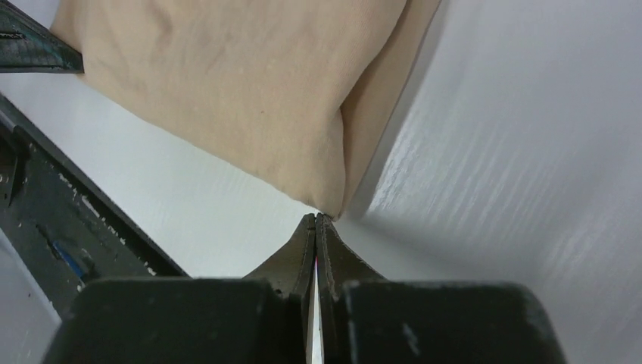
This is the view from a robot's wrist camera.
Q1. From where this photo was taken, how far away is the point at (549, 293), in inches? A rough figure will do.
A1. 5 inches

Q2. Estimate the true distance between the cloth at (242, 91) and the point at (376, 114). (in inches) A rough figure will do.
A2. 3 inches

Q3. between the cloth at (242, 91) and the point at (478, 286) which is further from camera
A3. the cloth at (242, 91)

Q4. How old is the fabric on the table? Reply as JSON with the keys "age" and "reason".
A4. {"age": null, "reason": "The photo can't show how old the fabric is."}

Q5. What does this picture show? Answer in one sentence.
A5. A dark gripper is next to the corner of a tan piece of fabric on a pale surface.

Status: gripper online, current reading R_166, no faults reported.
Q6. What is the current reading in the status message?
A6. R_166

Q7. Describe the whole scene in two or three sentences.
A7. A piece of tan fabric lies folded on a smooth, pale surface. The dark jaws of a gripper come in from the bottom edge, with their tips close to a corner of the fabric. At the left there is a dark strip with light specks, and another dark object reaches in at the upper left.

